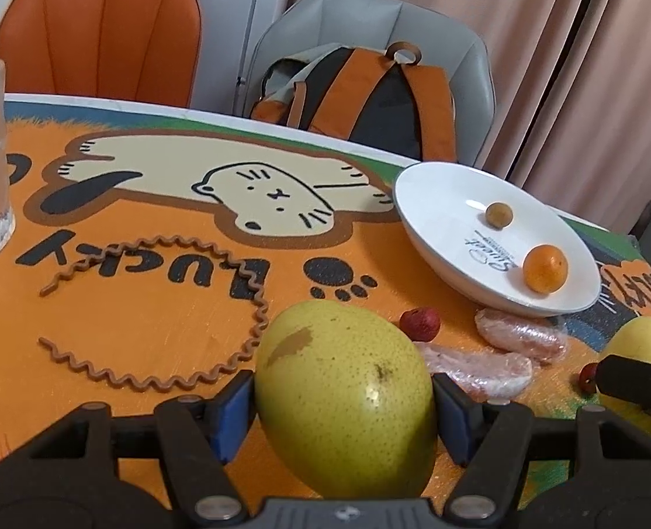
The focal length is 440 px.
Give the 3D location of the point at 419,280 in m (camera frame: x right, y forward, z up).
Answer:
(0.073, 0.335, -0.012)

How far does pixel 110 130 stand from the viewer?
407 mm

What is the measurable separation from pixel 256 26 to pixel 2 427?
100.7 cm

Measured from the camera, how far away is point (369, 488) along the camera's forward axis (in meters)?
0.111

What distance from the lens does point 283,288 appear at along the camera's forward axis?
294 mm

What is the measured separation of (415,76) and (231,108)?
1.699 ft

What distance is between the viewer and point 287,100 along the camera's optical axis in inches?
27.47

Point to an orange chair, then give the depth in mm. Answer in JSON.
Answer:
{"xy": [102, 31], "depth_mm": 787}

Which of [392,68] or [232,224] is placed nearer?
[232,224]

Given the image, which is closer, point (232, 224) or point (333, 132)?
point (232, 224)

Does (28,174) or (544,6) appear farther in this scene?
(544,6)

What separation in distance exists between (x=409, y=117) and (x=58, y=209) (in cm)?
58.1

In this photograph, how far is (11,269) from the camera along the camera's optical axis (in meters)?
0.241

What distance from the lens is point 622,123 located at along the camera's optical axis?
4.698 feet

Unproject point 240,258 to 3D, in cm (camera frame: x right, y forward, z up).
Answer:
(-6.1, 30.7, 0.5)

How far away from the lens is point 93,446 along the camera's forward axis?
7.3 cm

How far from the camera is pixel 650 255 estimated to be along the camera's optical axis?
64.06 inches

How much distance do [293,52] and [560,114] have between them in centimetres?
120.5

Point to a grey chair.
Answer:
(380,40)
